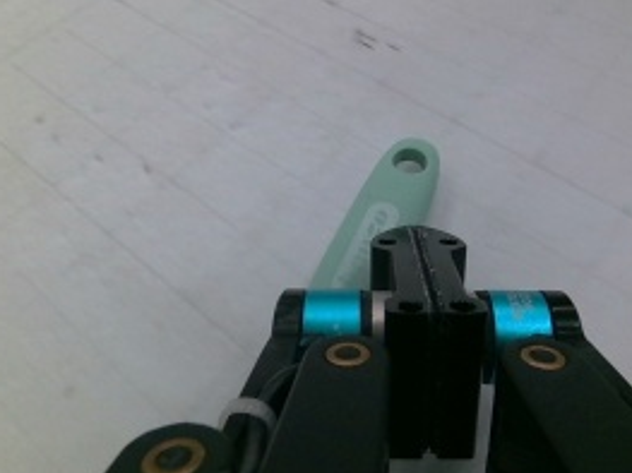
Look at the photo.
[request] Measure the straight-line distance from point column 99, row 322 to the mint-green utensil handle seen at column 383, row 214. Answer in meters.
[reply] 0.067
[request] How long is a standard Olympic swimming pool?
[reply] An Olympic swimming pool is 50 metres long.
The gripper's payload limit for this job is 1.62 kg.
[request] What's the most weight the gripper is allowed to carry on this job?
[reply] The payload limit is 1.62 kg.
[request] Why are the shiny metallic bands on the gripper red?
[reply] They're bright blue, not red.
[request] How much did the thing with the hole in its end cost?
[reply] Can't tell from a photo.
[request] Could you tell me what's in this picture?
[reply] A black robotic gripper is in front of a pale green handle-like object lying on a light, marked surface with faint lines.
